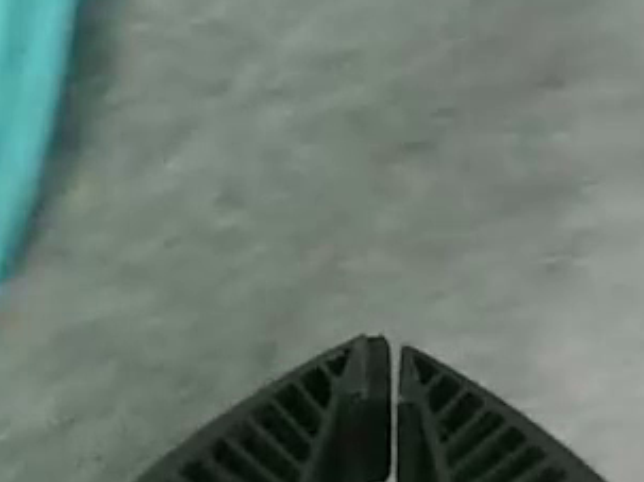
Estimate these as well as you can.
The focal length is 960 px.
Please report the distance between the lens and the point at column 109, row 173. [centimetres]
~27.3 cm
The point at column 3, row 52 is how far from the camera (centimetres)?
~26.4 cm
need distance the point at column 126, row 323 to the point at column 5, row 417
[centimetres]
~3.8 cm
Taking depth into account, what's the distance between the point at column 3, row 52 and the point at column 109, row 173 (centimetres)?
~4.1 cm
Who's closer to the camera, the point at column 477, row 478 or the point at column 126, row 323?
the point at column 477, row 478
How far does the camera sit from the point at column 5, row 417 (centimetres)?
~26.9 cm
